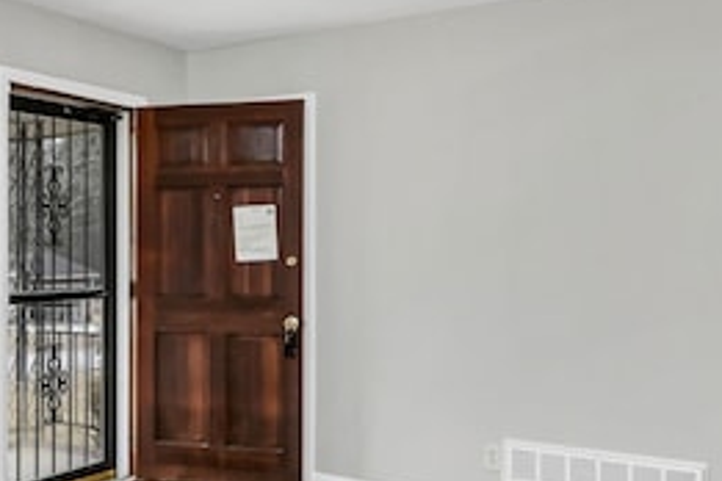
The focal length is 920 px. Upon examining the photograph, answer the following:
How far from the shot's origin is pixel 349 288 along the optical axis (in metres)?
5.07

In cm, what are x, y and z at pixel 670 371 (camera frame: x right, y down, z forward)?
(130, 58, 434)

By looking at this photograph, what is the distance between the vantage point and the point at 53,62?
177 inches

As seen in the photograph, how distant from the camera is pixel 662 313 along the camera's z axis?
4365 millimetres

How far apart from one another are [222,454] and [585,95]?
2596 millimetres

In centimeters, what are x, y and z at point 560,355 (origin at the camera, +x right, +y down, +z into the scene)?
(89, 54, 457)

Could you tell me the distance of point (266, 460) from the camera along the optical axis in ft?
16.4

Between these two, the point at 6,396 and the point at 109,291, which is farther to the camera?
the point at 109,291

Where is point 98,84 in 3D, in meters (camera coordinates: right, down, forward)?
(-1.42, -0.85, 4.82)

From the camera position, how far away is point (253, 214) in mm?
5085

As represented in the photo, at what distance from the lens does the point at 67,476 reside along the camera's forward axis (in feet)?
15.8

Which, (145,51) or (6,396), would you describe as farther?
(145,51)

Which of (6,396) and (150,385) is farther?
(150,385)

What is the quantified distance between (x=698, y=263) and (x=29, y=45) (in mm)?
3205

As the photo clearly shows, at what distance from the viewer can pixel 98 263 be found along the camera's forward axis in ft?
16.6

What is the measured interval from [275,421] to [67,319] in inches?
50.3

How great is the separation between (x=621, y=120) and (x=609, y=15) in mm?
481

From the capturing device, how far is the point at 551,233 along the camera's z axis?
4609 mm

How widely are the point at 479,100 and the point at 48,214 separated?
2290 mm

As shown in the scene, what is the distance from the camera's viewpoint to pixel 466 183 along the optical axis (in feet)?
15.8

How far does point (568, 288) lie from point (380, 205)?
1.05m
